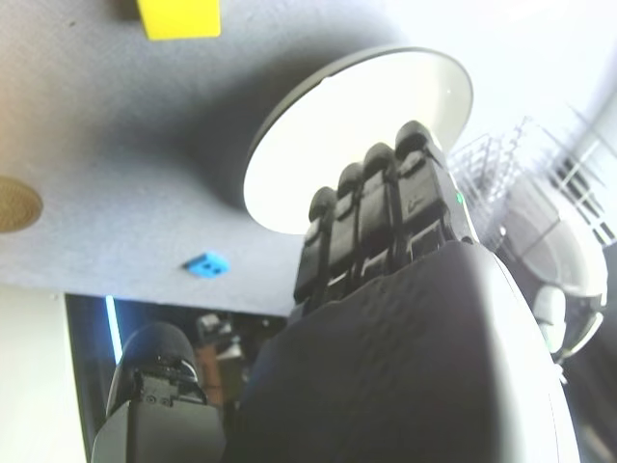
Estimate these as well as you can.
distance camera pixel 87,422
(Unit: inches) Around 17.1 in
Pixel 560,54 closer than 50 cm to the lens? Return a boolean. True
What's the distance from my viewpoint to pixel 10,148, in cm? Around 15.3 cm
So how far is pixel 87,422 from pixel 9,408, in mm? Around 95 mm
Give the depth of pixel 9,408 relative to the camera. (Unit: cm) Around 40.2 cm
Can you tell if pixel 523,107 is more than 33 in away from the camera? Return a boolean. False
